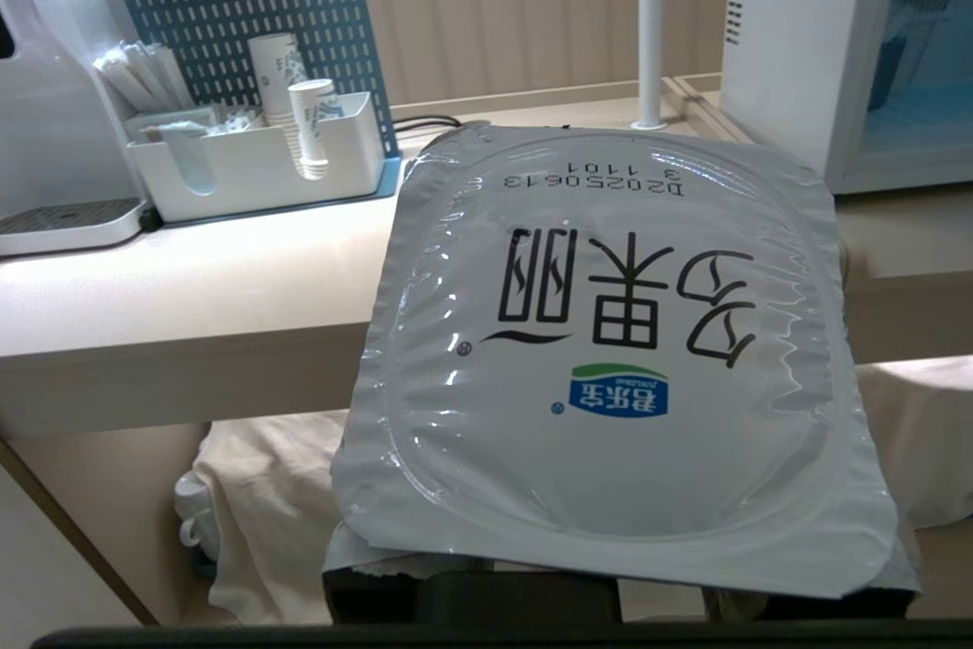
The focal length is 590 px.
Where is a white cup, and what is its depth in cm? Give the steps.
Pixel: (276, 59)
Edge pixels: (256, 78), (304, 66)
Size in pixels = sqrt((304 - 256)^2 + (78 - 66)^2) = 49 px
Real size ≈ 6.1 cm
Depth = focal length * real size / size in pixels = 590 * 6.1 / 49 = 73.4 cm
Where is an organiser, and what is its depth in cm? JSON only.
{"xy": [256, 181], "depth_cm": 73.1}
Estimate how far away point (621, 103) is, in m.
1.035
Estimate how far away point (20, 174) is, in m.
0.746
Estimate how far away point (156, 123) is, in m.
0.708
